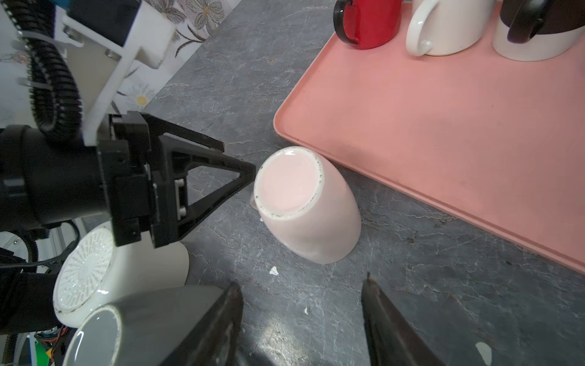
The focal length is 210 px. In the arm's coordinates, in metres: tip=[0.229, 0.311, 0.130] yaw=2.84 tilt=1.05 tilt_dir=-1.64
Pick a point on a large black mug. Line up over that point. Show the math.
Large black mug: at (527, 34)
Spot straight below the gripper: (345, 299)
Gap right in the picture ≈ 0.187 m
Gap up in the picture ≈ 0.180 m
Picture right, in the arm's axes = (cos(yaw), sin(yaw)) = (cos(2.84), sin(2.84)) = (-0.955, 0.297)
Picture up, in the arm's axes = (-sin(yaw), cos(yaw)) = (-0.297, -0.955)
Move = gap right * picture right + gap up * picture up = 0.187 * (-0.955, 0.297) + 0.180 * (-0.297, -0.955) = (-0.232, -0.116) m
Goal = tip + move = (0.229, 0.311) + (-0.232, -0.116) = (-0.003, 0.195) m
Length of the move = sqrt((-0.232)^2 + (-0.116)^2) = 0.259 m
Lined up before the move (within 0.02 m)? 0.259 >= 0.02, so no
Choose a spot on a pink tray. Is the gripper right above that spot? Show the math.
Pink tray: at (464, 128)
Spot straight below the gripper: (345, 299)
Gap right in the picture ≈ 0.141 m
Gap up in the picture ≈ 0.145 m
Picture right, in the arm's axes = (cos(yaw), sin(yaw)) = (cos(2.84), sin(2.84)) = (-0.955, 0.297)
Picture up, in the arm's axes = (-sin(yaw), cos(yaw)) = (-0.297, -0.955)
Move = gap right * picture right + gap up * picture up = 0.141 * (-0.955, 0.297) + 0.145 * (-0.297, -0.955) = (-0.178, -0.097) m
Goal = tip + move = (0.229, 0.311) + (-0.178, -0.097) = (0.051, 0.214) m
Length of the move = sqrt((-0.178)^2 + (-0.097)^2) = 0.203 m
Lined up (within 0.02 m)? 0.203 >= 0.02, so no
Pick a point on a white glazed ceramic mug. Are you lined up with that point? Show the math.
White glazed ceramic mug: at (448, 24)
Spot straight below the gripper: (345, 299)
Gap right in the picture ≈ 0.151 m
Gap up in the picture ≈ 0.245 m
Picture right, in the arm's axes = (cos(yaw), sin(yaw)) = (cos(2.84), sin(2.84)) = (-0.955, 0.297)
Picture up, in the arm's axes = (-sin(yaw), cos(yaw)) = (-0.297, -0.955)
Move = gap right * picture right + gap up * picture up = 0.151 * (-0.955, 0.297) + 0.245 * (-0.297, -0.955) = (-0.217, -0.189) m
Goal = tip + move = (0.229, 0.311) + (-0.217, -0.189) = (0.012, 0.122) m
Length of the move = sqrt((-0.217)^2 + (-0.189)^2) = 0.288 m
Lined up (within 0.02 m)? 0.288 >= 0.02, so no
